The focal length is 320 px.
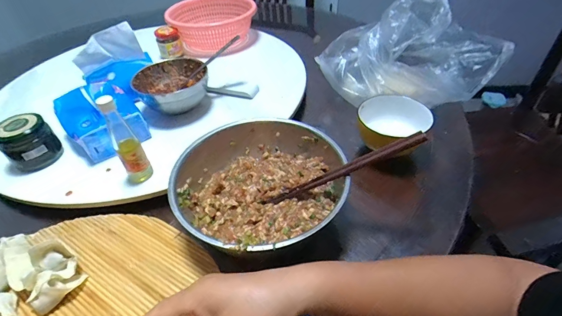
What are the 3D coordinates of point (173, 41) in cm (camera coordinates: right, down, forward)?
(-25.9, -28.1, 76.2)

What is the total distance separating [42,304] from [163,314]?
7.46 inches

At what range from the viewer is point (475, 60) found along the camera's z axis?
658 mm

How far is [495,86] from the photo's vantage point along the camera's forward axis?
6.705 feet

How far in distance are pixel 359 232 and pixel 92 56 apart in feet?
1.789

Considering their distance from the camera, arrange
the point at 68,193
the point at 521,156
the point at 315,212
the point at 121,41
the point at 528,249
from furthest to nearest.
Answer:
the point at 528,249 > the point at 521,156 > the point at 121,41 > the point at 68,193 > the point at 315,212

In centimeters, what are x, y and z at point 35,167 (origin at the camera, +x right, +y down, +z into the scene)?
(-40.2, 1.5, 51.8)

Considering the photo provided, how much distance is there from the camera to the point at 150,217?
44.8 cm

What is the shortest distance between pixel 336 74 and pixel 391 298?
433 millimetres

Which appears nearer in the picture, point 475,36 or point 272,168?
point 272,168

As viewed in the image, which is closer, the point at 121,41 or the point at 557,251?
the point at 121,41

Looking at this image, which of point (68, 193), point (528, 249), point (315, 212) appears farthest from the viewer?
point (528, 249)

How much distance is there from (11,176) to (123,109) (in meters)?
0.197

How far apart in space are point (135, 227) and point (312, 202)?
244 millimetres

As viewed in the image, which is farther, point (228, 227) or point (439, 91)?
point (439, 91)

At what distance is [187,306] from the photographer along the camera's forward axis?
0.255 metres

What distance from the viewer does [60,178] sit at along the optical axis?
0.497m

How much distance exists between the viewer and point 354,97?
1.931ft

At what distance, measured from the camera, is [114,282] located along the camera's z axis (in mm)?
376

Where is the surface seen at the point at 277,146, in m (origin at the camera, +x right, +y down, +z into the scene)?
(-0.005, -0.017, 0.501)

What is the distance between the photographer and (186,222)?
351 mm

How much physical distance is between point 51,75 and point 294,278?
75.5 cm

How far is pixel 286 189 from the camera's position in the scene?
1.453 feet
